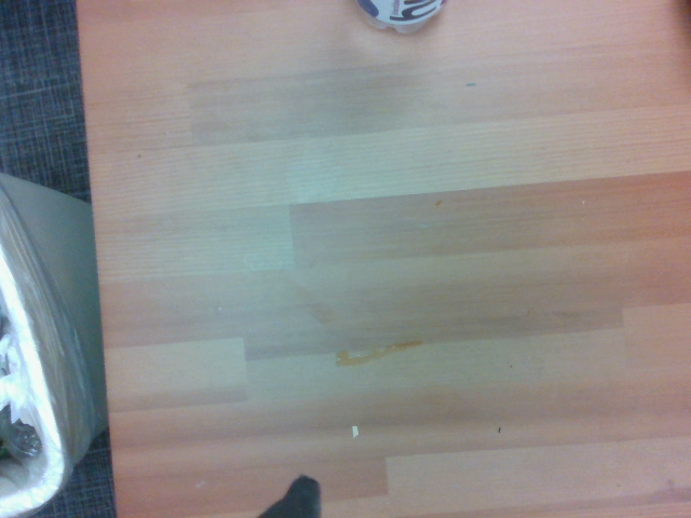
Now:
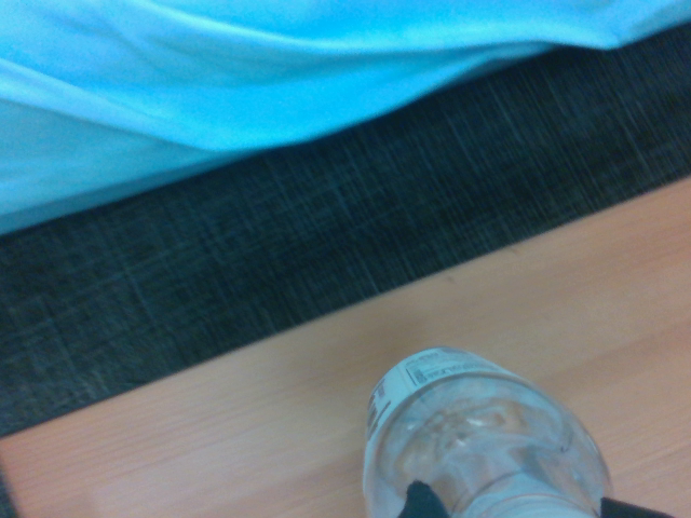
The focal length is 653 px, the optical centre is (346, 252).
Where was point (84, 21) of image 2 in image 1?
out of view
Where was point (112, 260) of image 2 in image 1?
out of view
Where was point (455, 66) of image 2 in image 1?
out of view
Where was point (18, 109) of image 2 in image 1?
out of view
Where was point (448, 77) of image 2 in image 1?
out of view
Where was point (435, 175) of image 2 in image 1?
out of view
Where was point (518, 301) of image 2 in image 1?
out of view
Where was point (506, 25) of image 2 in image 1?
out of view
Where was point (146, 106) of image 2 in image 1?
out of view
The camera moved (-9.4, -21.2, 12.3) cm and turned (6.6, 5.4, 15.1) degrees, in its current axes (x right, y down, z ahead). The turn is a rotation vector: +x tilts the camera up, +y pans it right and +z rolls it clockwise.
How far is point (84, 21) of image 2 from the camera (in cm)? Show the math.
Match in image 1: out of view, so can't triangulate
Depth ≈ 43.8 cm
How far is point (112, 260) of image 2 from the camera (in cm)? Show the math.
Match in image 1: out of view, so can't triangulate
Depth ≈ 92.8 cm
